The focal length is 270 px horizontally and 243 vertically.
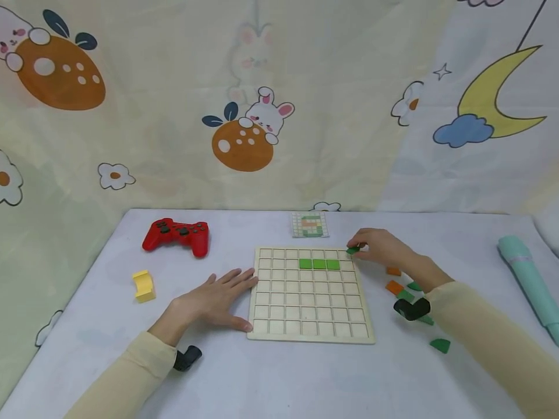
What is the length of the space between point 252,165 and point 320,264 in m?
0.281

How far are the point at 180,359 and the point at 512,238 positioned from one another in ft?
2.347

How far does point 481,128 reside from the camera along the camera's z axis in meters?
0.543

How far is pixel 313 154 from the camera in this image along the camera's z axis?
568 mm

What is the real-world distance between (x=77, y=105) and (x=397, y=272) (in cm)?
71.4

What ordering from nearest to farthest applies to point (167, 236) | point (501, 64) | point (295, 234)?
point (501, 64), point (167, 236), point (295, 234)

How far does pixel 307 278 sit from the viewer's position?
0.566m

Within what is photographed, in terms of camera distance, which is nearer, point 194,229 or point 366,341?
point 366,341

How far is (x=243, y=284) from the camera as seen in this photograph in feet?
1.726

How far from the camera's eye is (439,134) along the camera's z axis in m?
0.552

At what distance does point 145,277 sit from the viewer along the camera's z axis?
0.549m

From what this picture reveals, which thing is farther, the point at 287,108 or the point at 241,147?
the point at 241,147

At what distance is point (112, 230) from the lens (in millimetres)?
654

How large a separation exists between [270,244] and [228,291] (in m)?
0.179

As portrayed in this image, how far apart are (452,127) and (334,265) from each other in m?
0.381

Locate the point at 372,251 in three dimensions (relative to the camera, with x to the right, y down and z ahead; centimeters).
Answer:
(16.8, 8.5, 50.2)

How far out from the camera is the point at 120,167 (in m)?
0.616

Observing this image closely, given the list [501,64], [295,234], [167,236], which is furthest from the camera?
[295,234]

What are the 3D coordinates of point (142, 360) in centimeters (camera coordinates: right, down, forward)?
(-18.1, 22.1, 34.9)

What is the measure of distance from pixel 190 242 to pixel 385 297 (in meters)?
0.416

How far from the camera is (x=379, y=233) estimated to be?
51.7cm

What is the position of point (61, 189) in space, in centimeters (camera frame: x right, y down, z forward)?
(-41.7, -4.2, 50.0)
